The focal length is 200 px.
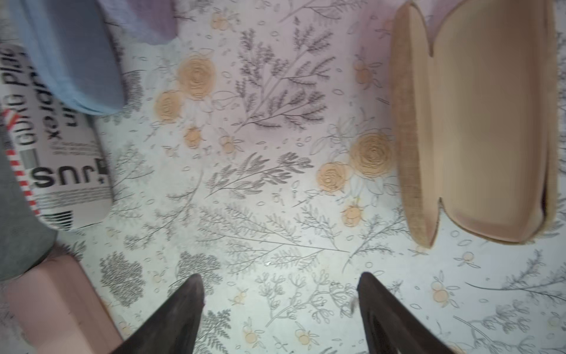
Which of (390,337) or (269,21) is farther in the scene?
(269,21)

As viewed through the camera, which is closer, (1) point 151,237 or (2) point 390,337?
(2) point 390,337

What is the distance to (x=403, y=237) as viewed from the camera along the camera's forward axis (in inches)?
8.10

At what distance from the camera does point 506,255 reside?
0.640 feet

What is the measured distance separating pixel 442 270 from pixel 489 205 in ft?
0.286

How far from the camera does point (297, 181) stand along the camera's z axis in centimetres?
20.4

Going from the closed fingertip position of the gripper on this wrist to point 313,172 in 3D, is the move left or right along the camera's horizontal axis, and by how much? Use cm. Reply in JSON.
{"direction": "right", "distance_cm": 3.4}

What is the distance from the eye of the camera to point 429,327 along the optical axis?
0.668ft

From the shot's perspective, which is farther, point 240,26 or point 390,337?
point 240,26

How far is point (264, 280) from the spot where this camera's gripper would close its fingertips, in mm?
128

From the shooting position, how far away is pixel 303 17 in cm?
19.6

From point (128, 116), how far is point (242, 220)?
0.153 metres

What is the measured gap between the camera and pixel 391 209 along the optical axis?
0.205m

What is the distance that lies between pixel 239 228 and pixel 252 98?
125 mm

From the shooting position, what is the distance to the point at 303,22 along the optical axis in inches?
7.71

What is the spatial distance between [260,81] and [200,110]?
2.63 inches

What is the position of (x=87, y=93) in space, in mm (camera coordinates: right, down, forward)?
(-163, -65, 167)

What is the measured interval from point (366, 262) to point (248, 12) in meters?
0.265

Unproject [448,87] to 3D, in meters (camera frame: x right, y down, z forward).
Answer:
(0.133, -0.064, 0.156)

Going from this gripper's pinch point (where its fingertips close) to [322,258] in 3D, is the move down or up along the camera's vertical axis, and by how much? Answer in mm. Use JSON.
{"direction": "down", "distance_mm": 31}

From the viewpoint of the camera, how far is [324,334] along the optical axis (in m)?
0.213

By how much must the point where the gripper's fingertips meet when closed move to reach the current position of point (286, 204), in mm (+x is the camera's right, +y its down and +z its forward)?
(7, -22, 110)

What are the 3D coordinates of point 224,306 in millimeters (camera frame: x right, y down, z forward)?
(-60, 133, 213)

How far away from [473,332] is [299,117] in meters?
0.269

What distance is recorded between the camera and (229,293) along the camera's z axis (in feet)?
0.696
